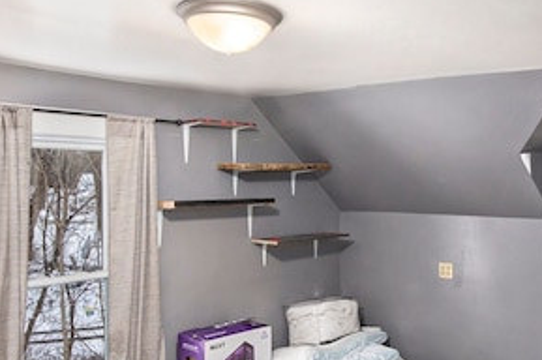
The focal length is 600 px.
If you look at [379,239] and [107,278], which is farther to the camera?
[379,239]

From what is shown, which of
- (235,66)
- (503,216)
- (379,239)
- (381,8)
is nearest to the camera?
(381,8)

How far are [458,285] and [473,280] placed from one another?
0.42 feet

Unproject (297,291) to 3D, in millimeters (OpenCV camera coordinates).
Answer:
(217, 846, 4592)

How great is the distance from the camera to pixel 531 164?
3437 mm

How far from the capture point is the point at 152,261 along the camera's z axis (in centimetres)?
371

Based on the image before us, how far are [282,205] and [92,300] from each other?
146 centimetres

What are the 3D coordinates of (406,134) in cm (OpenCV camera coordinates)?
(86, -29, 372)

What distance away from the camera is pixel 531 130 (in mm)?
3154

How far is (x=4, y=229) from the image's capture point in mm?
3219

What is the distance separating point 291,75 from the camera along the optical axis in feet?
10.9

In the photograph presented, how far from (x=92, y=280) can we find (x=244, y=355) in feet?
3.36

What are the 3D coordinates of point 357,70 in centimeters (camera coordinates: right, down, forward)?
(45, -57, 308)

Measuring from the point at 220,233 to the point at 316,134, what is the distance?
0.94 meters

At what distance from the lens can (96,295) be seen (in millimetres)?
3735

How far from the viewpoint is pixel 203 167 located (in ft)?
13.4

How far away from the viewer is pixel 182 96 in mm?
3984

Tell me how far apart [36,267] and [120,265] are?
0.42m

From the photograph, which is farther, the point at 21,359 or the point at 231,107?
the point at 231,107

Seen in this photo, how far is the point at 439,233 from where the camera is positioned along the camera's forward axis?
426 cm

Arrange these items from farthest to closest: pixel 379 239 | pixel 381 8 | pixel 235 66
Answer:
pixel 379 239 > pixel 235 66 > pixel 381 8

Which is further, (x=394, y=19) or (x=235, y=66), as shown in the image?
(x=235, y=66)

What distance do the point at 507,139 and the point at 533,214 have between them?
0.70 m
